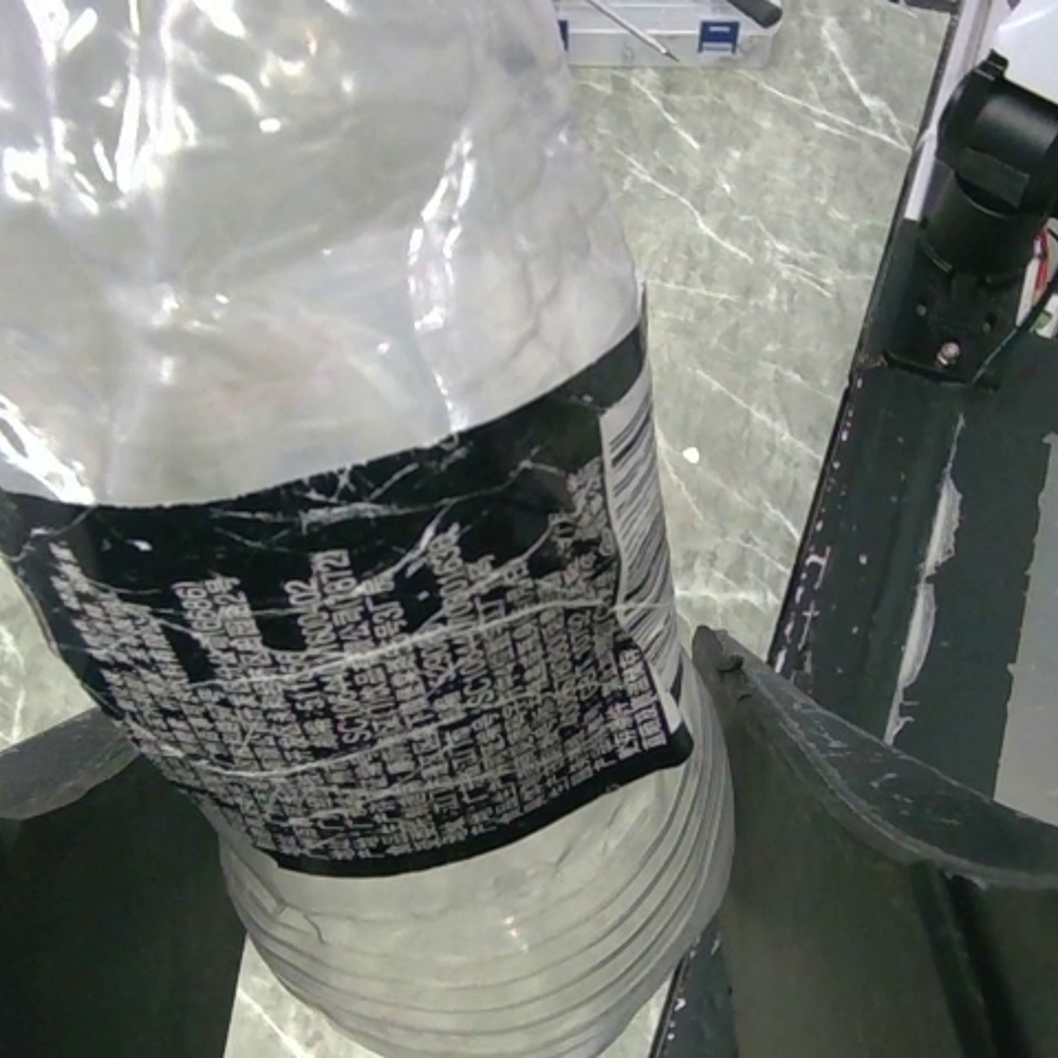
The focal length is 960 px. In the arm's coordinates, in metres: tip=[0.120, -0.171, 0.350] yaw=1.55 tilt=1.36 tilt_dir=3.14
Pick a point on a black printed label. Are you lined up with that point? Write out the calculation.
Black printed label: at (378, 642)
Spot straight below the gripper: (496, 646)
Error right in the image ≈ -0.002 m
Error up in the image ≈ -0.025 m
Image right, in the arm's axes = (cos(yaw), sin(yaw)) = (cos(1.55), sin(1.55)) = (0.021, 1.000)
Image up, in the arm's axes = (-sin(yaw), cos(yaw)) = (-1.000, 0.021)
Move = error right × image right + error up × image up = -0.002 × (0.021, 1.000) + (-0.025) × (-1.000, 0.021) = (0.025, -0.003) m
New position = tip + move = (0.120, -0.171) + (0.025, -0.003) = (0.145, -0.174) m
Length of the move = √(0.025² + (-0.003)²) = 0.025 m
Lined up (within 0.02 m)? 0.025 ≥ 0.02, so no
